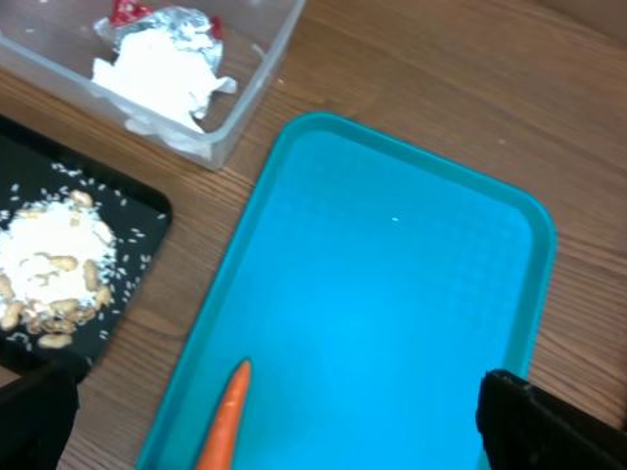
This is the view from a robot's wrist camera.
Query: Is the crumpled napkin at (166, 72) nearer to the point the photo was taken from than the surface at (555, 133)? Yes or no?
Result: yes
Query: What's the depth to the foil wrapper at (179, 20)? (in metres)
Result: It's 0.393 m away.
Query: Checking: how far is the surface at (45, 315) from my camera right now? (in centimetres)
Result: It's roughly 36.2 cm from the lens.
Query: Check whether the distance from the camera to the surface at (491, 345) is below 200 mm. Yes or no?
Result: no
